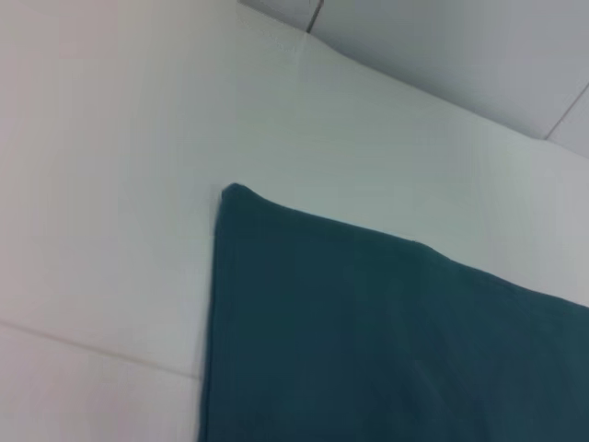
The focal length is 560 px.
The spot at pixel <502, 376> is how far from the camera?
Answer: 38.9 centimeters
Depth estimate for the spot at pixel <76, 92>, please.
Answer: 43.4 centimeters
How far would I have to move to get from the spot at pixel <38, 111> to the spot at pixel <502, 376> in a straight line?
Answer: 37.1 centimeters
Say the depth of the spot at pixel <38, 111>.
Answer: 39.7 centimeters
Quick one: depth of the spot at pixel <137, 115>?
Answer: 44.5 centimeters
i need the depth for the spot at pixel <101, 273>
Answer: 31.6 centimeters
How much more remote from the camera is the spot at pixel <306, 113> than the spot at pixel <347, 287>?
Answer: 18.0 centimeters
How much distance lies between the spot at pixel <101, 273> and the spot at pixel <347, 287>, point to point?
Answer: 16.4 centimeters
